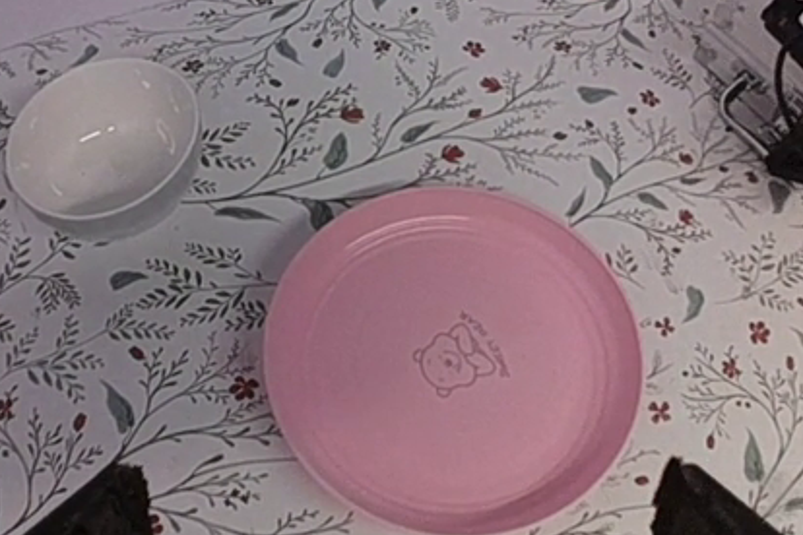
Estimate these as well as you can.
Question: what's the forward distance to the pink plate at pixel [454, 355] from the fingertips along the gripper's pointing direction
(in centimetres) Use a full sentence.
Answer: Projected onto the approach axis, the distance from the fingertips to the pink plate at pixel [454, 355] comes to 20.5 centimetres.

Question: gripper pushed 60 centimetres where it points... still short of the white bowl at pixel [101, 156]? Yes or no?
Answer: No.

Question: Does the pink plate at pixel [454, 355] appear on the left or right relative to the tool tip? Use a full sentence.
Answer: Compared with the jaws, the pink plate at pixel [454, 355] is off to the right.

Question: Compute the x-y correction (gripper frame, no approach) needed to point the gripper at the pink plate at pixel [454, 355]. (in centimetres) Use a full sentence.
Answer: To line the gripper up with the pink plate at pixel [454, 355] in its own frame, it should move 2.8 centimetres to the right and 14.9 centimetres down.

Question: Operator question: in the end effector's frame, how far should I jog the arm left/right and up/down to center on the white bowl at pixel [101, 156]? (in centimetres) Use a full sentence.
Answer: The alignment correction needed for the white bowl at pixel [101, 156] in the gripper's frame is 18.5 centimetres to the left and 6.8 centimetres down.

